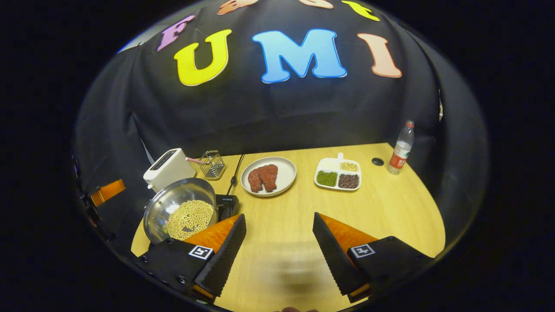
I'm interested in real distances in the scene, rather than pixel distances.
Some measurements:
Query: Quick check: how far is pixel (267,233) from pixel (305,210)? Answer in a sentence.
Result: A straight line from pixel (267,233) to pixel (305,210) would be 13.0 cm long.
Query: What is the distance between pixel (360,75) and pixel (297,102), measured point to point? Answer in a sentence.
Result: The real-world distance between pixel (360,75) and pixel (297,102) is approximately 31.3 cm.
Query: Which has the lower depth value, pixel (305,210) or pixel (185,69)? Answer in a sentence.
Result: Comparing how far pixel (305,210) and pixel (185,69) are from the camera, the nearer is pixel (305,210).
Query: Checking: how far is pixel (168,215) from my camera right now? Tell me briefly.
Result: The distance from the camera to pixel (168,215) is 28.3 cm.
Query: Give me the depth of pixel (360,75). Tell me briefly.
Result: The distance from the camera to pixel (360,75) is 41.5 cm.
